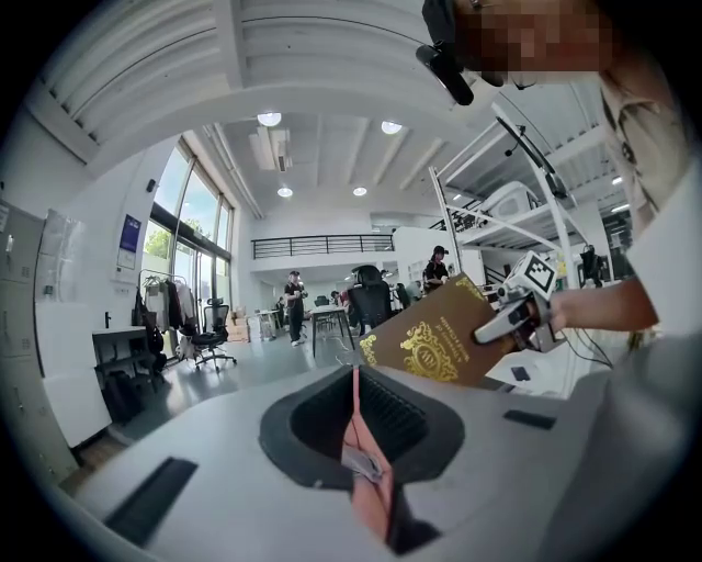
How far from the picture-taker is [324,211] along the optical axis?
6921mm

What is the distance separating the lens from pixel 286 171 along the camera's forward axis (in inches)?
208.74

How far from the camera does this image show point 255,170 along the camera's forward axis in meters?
4.740

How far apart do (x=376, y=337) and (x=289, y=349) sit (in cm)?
367.3

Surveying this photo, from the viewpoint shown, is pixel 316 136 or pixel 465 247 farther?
pixel 316 136

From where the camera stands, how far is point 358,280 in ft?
4.867

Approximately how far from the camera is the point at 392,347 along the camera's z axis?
22.0cm

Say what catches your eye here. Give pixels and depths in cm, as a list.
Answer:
- book [433,346]: 21.2 cm

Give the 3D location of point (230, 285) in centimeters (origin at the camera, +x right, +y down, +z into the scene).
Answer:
(-414.1, 12.0, 483.5)

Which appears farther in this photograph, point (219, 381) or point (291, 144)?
point (291, 144)

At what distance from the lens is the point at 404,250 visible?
6.647 metres

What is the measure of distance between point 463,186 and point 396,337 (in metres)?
1.314

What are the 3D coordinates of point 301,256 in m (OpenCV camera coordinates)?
(-2.187, -1.086, 6.648)

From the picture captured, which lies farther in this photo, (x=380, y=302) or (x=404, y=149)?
(x=404, y=149)

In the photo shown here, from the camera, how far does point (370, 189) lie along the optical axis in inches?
288.06

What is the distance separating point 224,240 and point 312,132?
14.928 feet

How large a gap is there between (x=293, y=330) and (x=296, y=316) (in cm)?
35.4

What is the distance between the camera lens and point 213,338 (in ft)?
7.058
